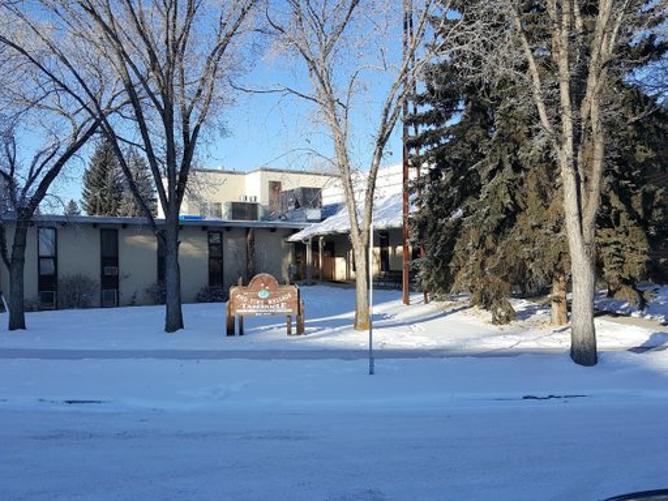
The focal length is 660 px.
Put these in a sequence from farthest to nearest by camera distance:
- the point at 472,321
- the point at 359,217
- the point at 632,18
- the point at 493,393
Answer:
1. the point at 359,217
2. the point at 472,321
3. the point at 632,18
4. the point at 493,393

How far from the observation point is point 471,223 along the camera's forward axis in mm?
16986

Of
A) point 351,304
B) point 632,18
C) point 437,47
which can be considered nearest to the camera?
point 632,18

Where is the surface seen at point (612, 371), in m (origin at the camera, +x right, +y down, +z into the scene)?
(4.68, 2.03, 11.07)

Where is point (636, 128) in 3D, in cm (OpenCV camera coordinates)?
(756, -305, 1647)

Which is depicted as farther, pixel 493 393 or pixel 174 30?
pixel 174 30

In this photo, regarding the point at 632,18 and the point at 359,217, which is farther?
the point at 359,217

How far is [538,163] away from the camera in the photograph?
16371mm

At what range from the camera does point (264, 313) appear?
1493 cm

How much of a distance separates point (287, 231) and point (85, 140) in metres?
17.9

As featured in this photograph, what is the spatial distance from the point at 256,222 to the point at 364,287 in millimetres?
18000

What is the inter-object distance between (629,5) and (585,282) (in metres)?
4.81

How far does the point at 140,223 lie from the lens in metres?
29.7

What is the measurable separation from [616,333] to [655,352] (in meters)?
3.19

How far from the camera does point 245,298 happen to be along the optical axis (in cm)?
1492

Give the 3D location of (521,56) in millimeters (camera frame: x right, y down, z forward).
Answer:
(3499, -3620, 12307)

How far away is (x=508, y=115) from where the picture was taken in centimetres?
1664

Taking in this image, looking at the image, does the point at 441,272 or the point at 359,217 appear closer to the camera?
the point at 441,272

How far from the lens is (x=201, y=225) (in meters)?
31.0

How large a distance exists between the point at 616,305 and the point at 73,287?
21.5 meters

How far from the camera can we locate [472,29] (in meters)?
14.1

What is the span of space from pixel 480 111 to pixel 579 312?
8556mm

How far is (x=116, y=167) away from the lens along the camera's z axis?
26.4 m
